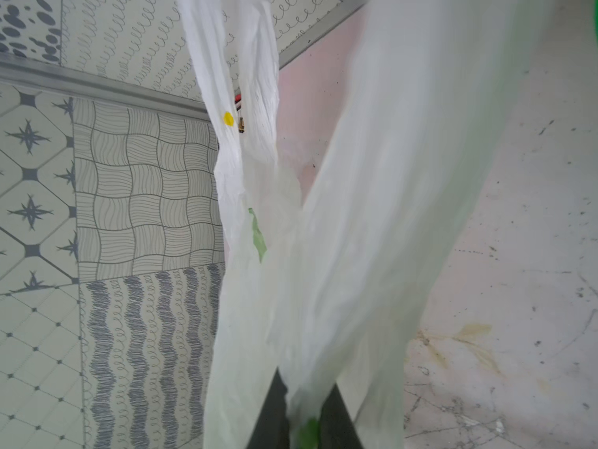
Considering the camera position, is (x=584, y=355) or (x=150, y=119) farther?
(x=150, y=119)

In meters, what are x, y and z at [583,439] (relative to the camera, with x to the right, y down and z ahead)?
(0.208, 0.147, 0.195)

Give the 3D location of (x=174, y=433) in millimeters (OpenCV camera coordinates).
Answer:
(-264, 413, 565)

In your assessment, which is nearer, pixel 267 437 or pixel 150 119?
pixel 267 437

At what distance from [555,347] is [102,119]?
27.64 inches

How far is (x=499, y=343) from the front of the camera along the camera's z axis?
229mm

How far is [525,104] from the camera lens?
0.21 metres

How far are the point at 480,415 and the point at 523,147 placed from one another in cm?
22.2

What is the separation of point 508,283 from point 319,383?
0.733 feet

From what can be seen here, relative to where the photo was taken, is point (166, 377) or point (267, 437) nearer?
point (267, 437)

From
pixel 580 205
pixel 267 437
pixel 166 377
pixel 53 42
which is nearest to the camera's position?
pixel 267 437

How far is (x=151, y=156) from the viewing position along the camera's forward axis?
558mm

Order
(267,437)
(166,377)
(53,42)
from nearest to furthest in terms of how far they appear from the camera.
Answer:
(267,437), (53,42), (166,377)

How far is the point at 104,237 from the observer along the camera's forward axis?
0.49 m

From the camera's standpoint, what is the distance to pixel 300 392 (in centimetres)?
7.7

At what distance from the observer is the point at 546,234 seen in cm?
20.4

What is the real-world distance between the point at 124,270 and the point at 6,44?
363mm

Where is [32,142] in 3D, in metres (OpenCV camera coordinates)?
(-0.443, -0.127, 0.438)

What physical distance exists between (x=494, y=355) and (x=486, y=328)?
0.02 meters

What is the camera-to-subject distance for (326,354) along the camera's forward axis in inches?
3.32

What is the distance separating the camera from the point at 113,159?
20.11 inches

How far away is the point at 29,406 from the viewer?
16.57 inches

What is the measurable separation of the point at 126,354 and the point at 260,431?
58.1 cm
